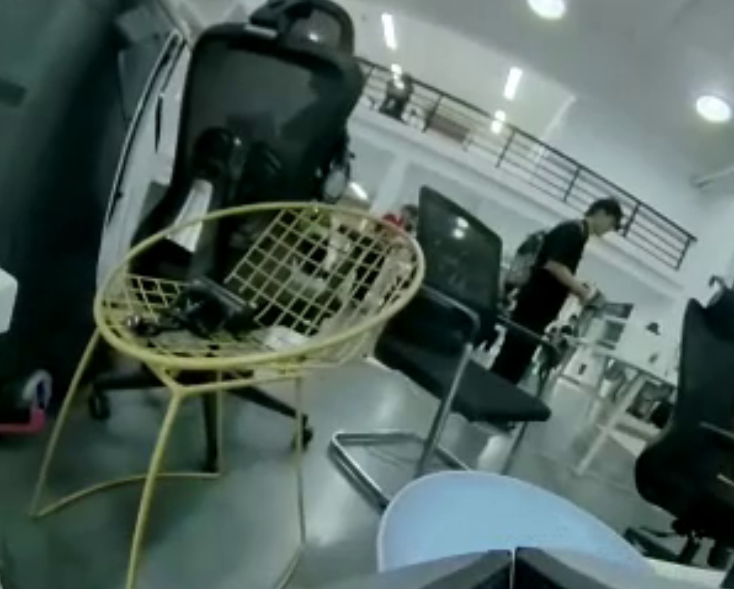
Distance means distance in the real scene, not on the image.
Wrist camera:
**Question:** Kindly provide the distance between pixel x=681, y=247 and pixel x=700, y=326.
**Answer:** About 211.1 in.

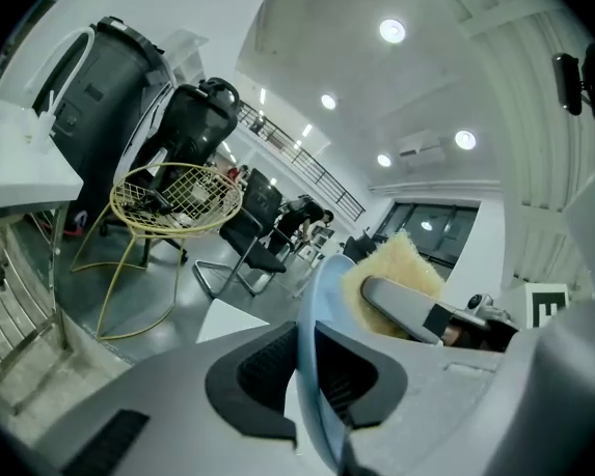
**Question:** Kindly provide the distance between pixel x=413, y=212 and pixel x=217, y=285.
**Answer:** About 235.4 in.

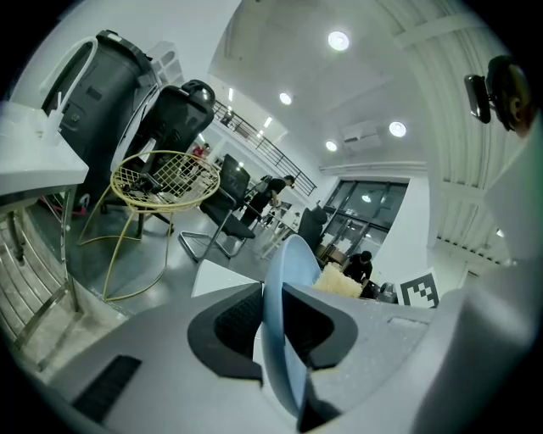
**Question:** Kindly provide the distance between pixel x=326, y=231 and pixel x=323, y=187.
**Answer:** About 88.9 in.

